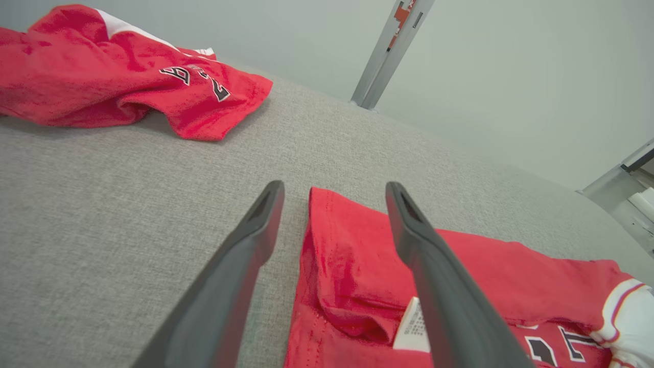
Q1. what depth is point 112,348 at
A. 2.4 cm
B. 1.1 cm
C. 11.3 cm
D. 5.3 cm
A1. C

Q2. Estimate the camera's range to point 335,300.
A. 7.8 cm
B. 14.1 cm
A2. B

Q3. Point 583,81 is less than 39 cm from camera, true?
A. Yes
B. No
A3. B

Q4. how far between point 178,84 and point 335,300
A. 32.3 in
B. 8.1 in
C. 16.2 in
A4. B

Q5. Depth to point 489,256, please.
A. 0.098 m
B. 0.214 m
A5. B

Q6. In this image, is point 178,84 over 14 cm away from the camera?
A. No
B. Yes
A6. B

